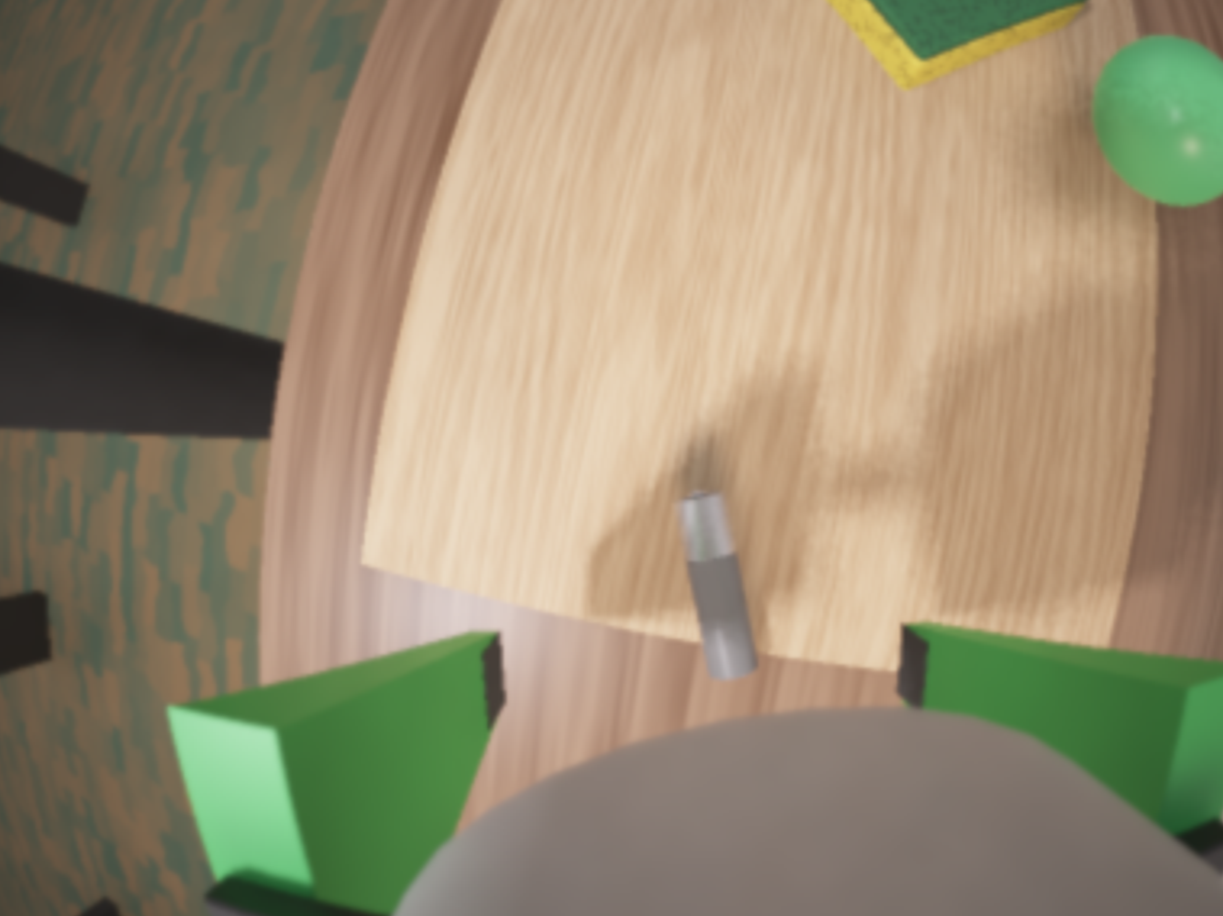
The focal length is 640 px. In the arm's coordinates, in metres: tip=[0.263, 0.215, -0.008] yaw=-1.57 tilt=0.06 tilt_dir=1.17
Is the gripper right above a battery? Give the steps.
Battery: pixel (717, 585)
Where the gripper would land: (703, 636)
Error right in the image ≈ 0.003 m
Error up in the image ≈ 0.014 m
Image right, in the arm's axes = (cos(yaw), sin(yaw)) = (cos(-1.57), sin(-1.57)) = (0.001, -1.000)
Image up, in the arm's axes = (-sin(yaw), cos(yaw)) = (1.000, 0.001)
Move = error right · image right + error up · image up = 0.003 · (0.001, -1.000) + 0.014 · (1.000, 0.001) = (0.014, -0.003) m
New position = tip + move = (0.263, 0.215) + (0.014, -0.003) = (0.277, 0.212) m
Distance to move = √(0.014² + (-0.003)²) = 0.014 m
Lined up (within 0.02 m)? 0.014 < 0.02, so yes
